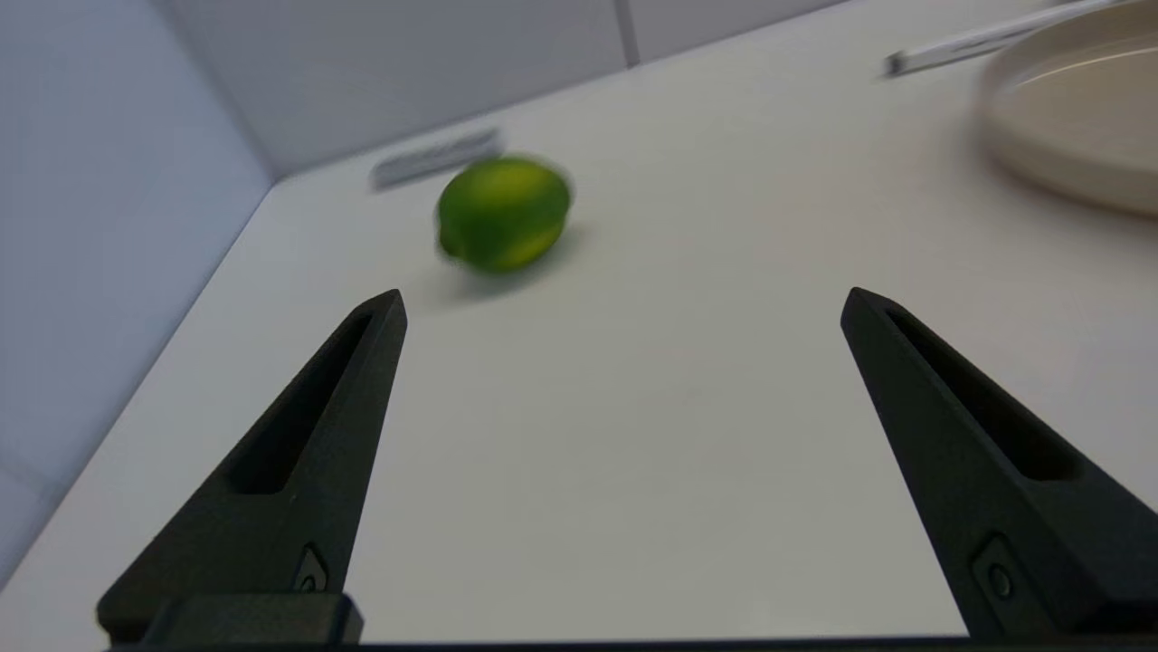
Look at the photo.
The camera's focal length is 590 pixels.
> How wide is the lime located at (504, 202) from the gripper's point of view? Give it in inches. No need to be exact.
Approx. 3in.
